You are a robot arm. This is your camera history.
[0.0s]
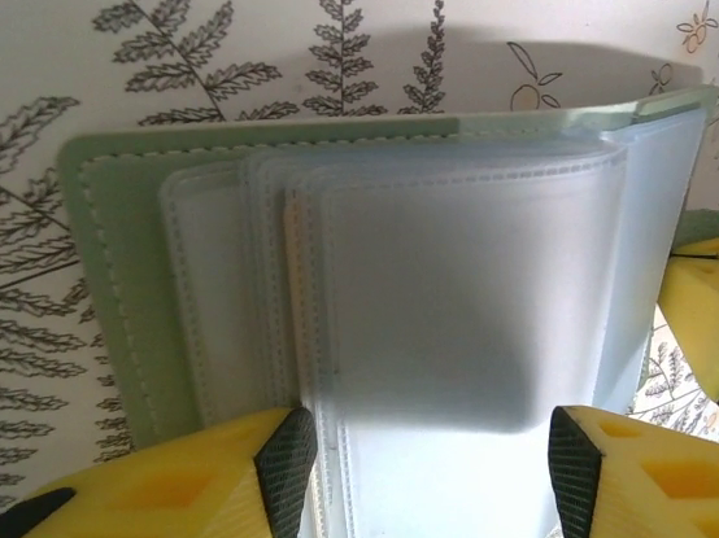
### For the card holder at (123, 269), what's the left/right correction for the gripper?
1.8 inches to the left, approximately.

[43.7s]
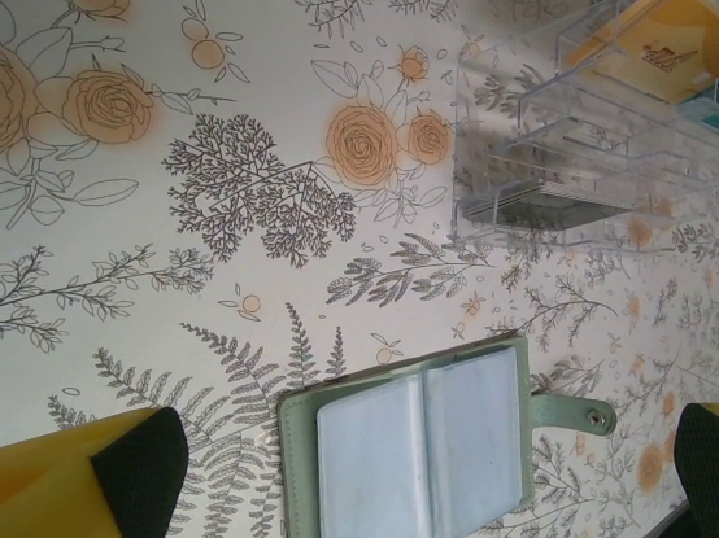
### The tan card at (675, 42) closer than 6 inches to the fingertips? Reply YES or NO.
NO.

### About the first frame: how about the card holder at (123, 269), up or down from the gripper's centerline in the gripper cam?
Up in the wrist-cam view.

